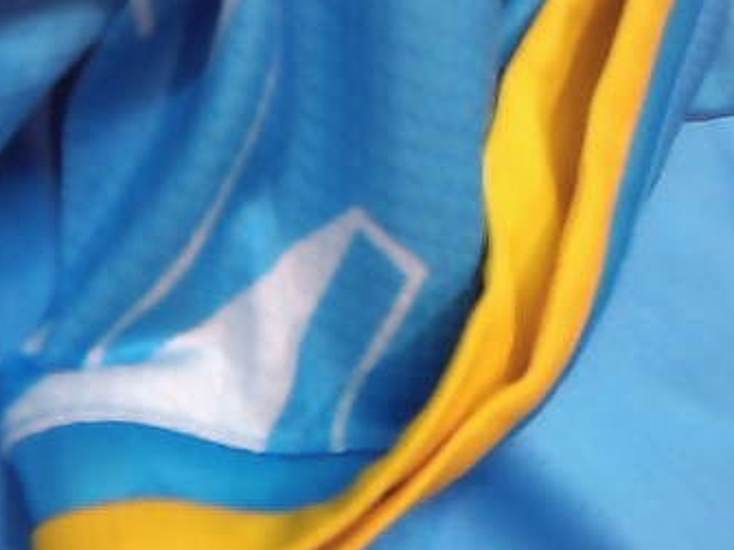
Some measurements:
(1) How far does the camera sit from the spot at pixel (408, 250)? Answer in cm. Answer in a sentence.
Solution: Relative to the camera, the spot at pixel (408, 250) sits at a depth of 11.6cm.
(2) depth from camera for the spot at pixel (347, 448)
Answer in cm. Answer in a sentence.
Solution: Relative to the camera, the spot at pixel (347, 448) sits at a depth of 12.0cm.
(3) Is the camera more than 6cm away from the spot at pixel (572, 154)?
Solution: Yes.
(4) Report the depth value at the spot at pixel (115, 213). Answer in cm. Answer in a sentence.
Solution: The camera sees the spot at pixel (115, 213) at a depth of 11.4cm.
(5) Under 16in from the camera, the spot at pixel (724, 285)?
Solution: Yes.
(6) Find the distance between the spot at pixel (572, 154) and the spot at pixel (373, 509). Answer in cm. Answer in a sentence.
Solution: The direct distance between the spot at pixel (572, 154) and the spot at pixel (373, 509) works out to 5.9cm.
